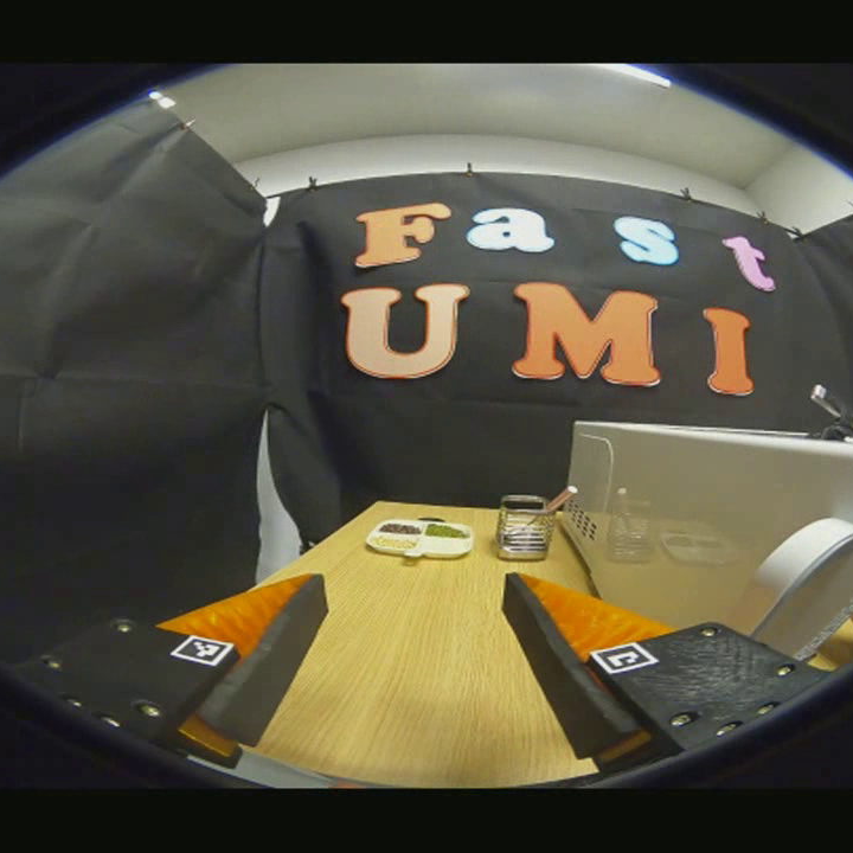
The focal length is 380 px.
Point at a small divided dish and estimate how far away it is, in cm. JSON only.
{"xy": [419, 538], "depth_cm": 57.3}
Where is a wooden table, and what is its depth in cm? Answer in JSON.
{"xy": [414, 687], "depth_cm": 23.0}
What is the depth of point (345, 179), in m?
1.150
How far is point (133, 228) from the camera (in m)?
0.543
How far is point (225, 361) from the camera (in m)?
0.890
